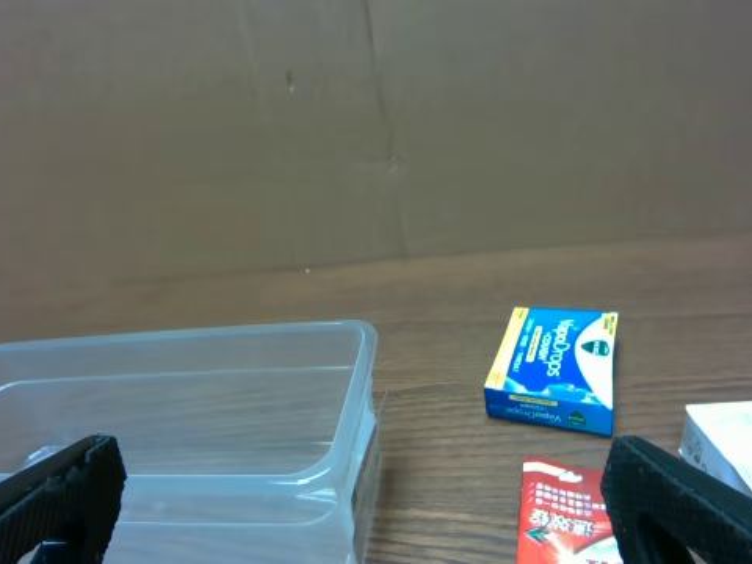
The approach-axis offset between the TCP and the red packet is 3.8 inches.
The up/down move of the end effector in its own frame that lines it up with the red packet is 5.5 inches down.
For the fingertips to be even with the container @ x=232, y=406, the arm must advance 8.8 inches.
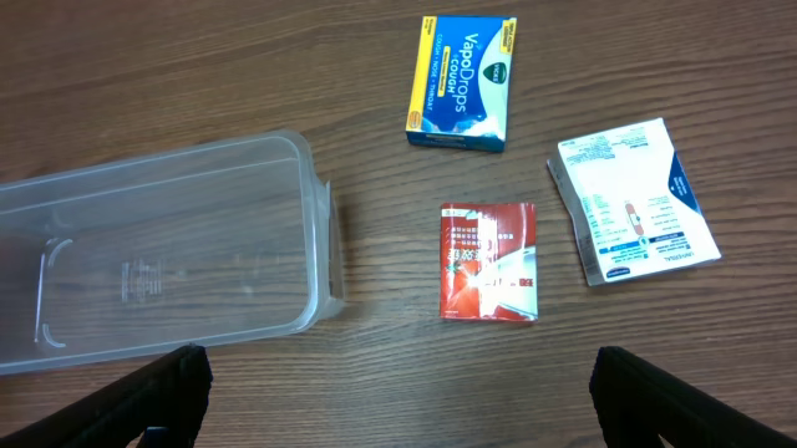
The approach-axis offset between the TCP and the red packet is 7.9 inches.
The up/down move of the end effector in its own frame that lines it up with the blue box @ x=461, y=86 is 1.4 inches up.
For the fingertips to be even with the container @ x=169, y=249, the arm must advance 10.0 inches.
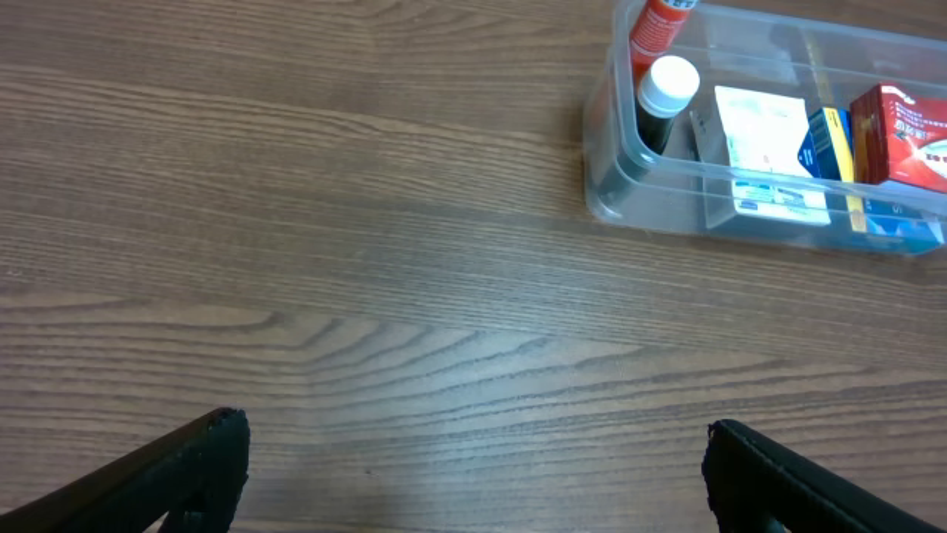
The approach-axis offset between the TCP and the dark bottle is 8.5 inches.
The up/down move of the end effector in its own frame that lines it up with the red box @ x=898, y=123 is 0.5 inches up.
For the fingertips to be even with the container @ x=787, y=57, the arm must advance 12.3 inches.
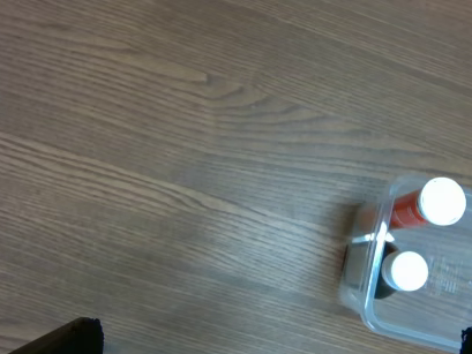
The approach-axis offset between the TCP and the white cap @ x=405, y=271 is 6.3 inches.
